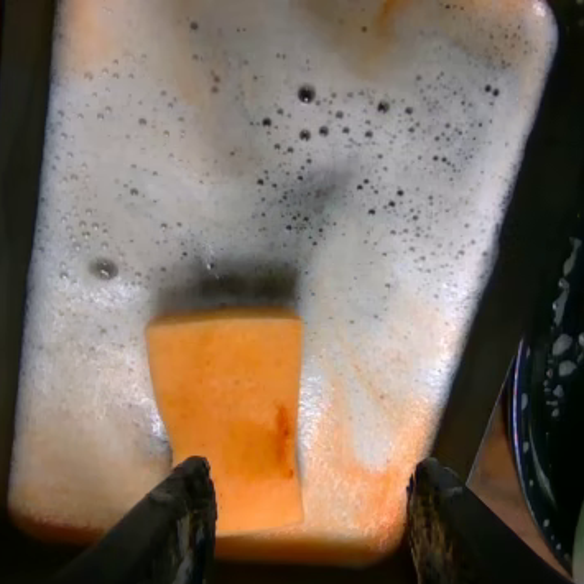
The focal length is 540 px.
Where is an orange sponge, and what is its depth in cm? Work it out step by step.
Pixel: (227, 413)
Opposite edges: (165, 424), (297, 423)
Size in the image = sqrt((297 - 165)^2 + (424 - 423)^2) = 132 px
Real size: about 4.9 cm
Distance from the camera = focal length * real size / size in the image = 540 * 4.9 / 132 = 20.0 cm
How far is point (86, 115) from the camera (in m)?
0.180
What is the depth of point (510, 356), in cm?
23.2
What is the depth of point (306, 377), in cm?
22.3
